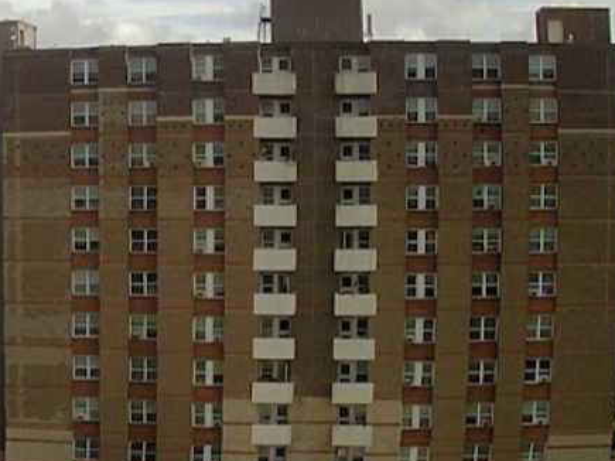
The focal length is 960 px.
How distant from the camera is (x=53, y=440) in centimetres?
4600

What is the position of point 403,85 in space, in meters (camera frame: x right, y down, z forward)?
(4.39, -6.62, 43.65)

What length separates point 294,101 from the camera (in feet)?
144

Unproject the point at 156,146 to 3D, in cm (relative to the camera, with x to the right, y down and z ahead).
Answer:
(-700, -390, 4423)

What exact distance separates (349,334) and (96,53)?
17.7m

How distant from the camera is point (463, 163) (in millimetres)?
43797

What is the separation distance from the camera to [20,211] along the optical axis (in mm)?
45072

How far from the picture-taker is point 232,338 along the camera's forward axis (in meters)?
44.4

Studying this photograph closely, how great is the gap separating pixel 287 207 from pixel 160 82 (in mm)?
8212

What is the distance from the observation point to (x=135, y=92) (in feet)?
145

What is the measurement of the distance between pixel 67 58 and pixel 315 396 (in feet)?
64.6

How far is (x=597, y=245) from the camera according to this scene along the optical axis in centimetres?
4470

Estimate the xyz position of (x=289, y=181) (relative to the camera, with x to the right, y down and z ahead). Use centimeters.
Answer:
(-84, -223, 4364)

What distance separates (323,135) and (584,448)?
63.4 ft

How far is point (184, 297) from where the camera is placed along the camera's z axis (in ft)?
146

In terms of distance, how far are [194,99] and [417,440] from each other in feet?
62.2

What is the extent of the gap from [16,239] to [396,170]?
59.7ft

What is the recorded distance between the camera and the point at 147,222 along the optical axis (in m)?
44.6
